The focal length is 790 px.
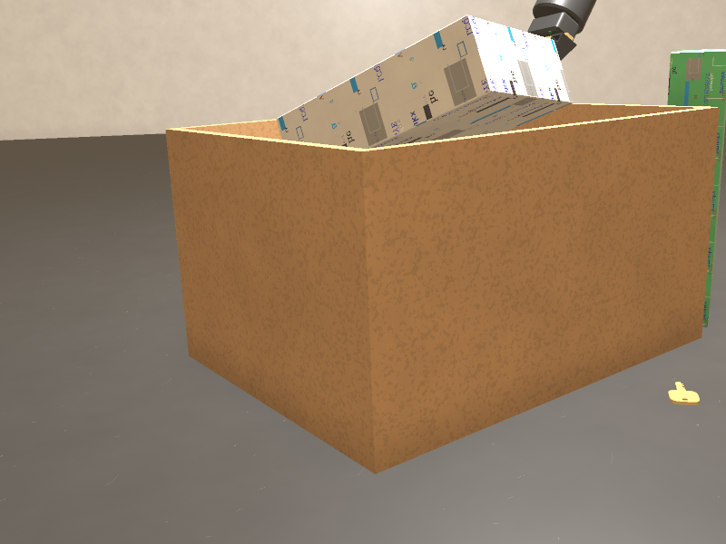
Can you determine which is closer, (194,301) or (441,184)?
(441,184)

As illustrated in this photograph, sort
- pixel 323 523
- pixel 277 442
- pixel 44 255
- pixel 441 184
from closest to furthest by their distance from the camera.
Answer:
1. pixel 323 523
2. pixel 441 184
3. pixel 277 442
4. pixel 44 255

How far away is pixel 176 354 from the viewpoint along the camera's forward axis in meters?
0.78

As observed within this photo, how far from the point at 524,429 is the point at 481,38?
0.30 m

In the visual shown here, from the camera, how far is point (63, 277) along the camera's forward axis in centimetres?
108.5

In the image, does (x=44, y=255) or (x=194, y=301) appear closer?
(x=194, y=301)

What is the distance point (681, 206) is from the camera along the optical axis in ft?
2.31

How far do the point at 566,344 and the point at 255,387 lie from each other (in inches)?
10.25

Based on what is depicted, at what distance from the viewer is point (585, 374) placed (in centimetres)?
66.6

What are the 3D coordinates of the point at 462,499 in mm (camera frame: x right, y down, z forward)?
(64, 146, 507)

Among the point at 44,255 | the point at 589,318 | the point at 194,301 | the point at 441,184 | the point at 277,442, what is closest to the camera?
the point at 441,184

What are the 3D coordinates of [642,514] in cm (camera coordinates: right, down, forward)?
(17.0, 14.8, 48.2)

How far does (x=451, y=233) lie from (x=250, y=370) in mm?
230

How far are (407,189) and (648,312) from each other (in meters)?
0.31

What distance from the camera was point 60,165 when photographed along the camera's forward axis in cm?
236.4

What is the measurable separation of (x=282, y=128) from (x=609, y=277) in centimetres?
31.3

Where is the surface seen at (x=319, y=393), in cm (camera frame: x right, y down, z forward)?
(-3.2, 8.9, 58.2)

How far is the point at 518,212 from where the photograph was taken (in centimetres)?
57.8

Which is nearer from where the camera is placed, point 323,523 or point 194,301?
point 323,523

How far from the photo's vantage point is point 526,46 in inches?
26.14

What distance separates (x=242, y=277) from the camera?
648mm

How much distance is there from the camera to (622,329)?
686 mm

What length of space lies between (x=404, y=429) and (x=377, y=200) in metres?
0.16
